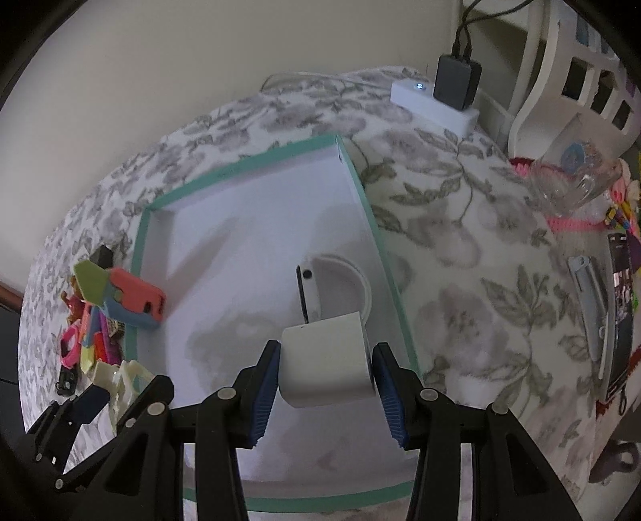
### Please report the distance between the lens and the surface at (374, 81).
291 millimetres.

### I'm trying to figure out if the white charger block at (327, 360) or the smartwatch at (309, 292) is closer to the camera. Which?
The white charger block.

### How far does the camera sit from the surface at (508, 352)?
147 millimetres.

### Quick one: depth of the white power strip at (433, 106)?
223 millimetres.

